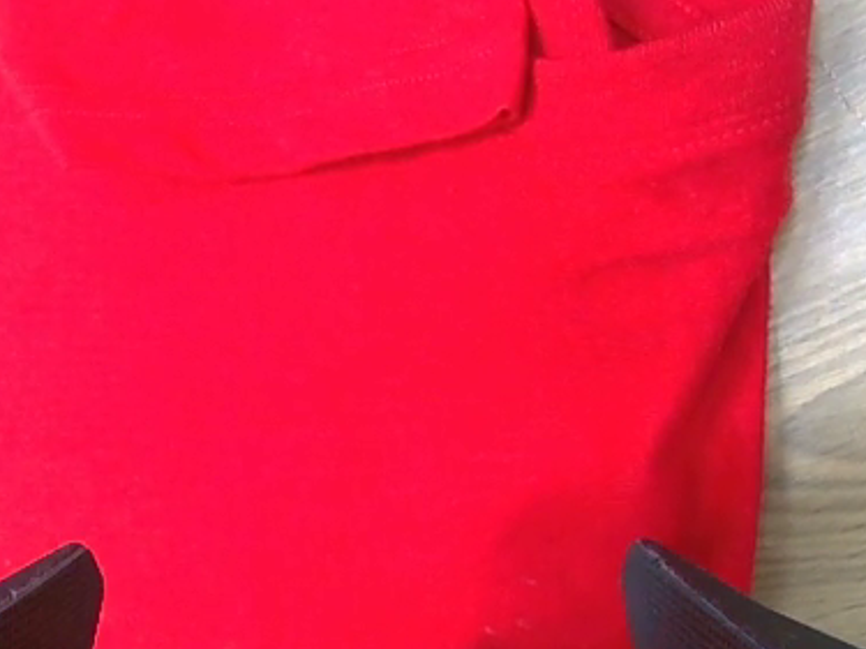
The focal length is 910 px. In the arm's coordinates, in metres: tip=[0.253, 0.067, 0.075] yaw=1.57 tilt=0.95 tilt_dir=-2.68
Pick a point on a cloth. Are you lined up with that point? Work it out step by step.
Cloth: at (289, 248)
Spot straight below the gripper: (513, 516)
Gap right in the picture ≈ -0.059 m
Gap up in the picture ≈ 0.064 m
Picture right, in the arm's axes = (cos(yaw), sin(yaw)) = (cos(1.57), sin(1.57)) = (0.001, 1.000)
Picture up, in the arm's axes = (-sin(yaw), cos(yaw)) = (-1.000, 0.001)
Move = gap right · picture right + gap up · picture up = -0.059 · (0.001, 1.000) + 0.064 · (-1.000, 0.001) = (-0.064, -0.059) m
Target = tip + move = (0.253, 0.067) + (-0.064, -0.059) = (0.189, 0.008) m
Distance to move = √((-0.064)² + (-0.059)²) = 0.087 m
Lined up (within 0.02 m)? 0.087 ≥ 0.02, so no
